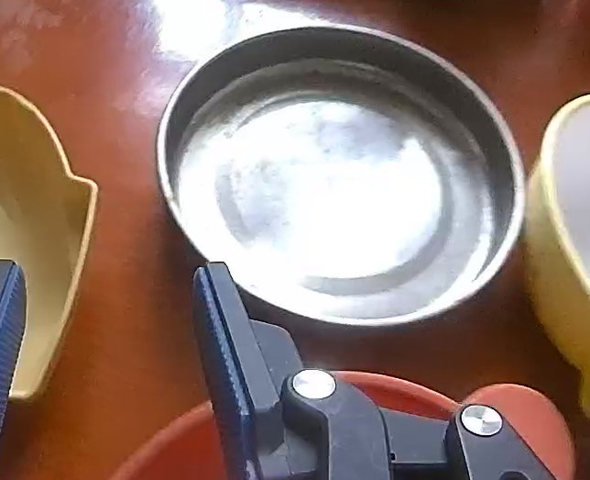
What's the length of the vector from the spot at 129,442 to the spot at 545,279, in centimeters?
13.9 cm
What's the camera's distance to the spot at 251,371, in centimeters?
8.9 cm
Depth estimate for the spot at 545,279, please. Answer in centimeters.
17.5 cm
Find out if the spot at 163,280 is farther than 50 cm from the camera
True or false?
false
